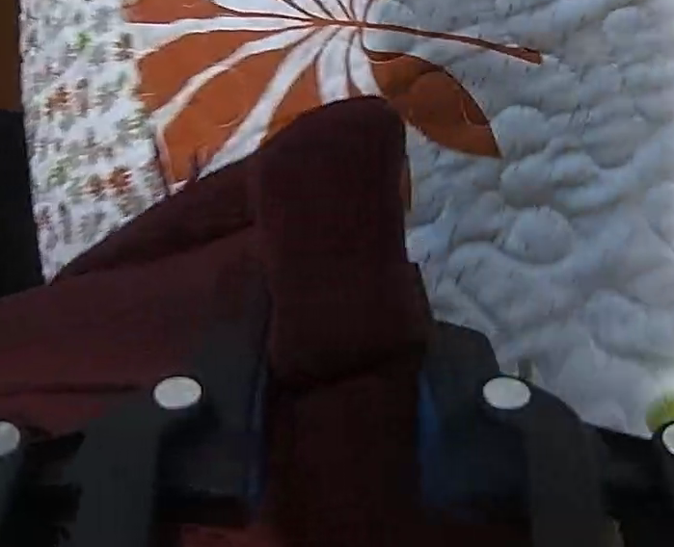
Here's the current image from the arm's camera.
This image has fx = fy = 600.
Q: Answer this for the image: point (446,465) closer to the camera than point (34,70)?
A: Yes
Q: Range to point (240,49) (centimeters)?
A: 22.2 cm
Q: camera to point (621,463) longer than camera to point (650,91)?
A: No
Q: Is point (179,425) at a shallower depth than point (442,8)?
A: Yes
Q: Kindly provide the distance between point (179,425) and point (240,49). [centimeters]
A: 18.1 cm
